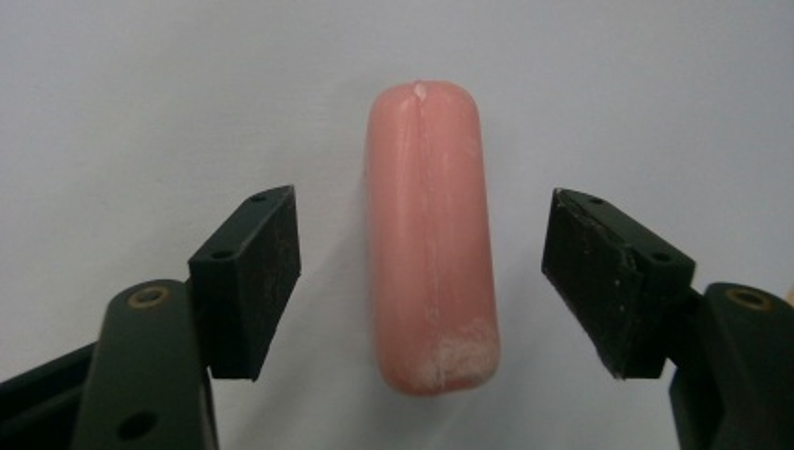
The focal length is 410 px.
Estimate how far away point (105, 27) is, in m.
0.154
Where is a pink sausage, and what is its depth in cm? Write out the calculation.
Position in the image: (437, 330)
Opposite edges: (414, 84), (442, 392)
Span in the image = sqrt((442 - 414)^2 + (392 - 84)^2) = 309 px
Real span: about 7.6 cm
Depth = focal length * real span / span in the image = 410 * 7.6 / 309 = 10.1 cm
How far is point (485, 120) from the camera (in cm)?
16.4
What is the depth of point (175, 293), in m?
0.072
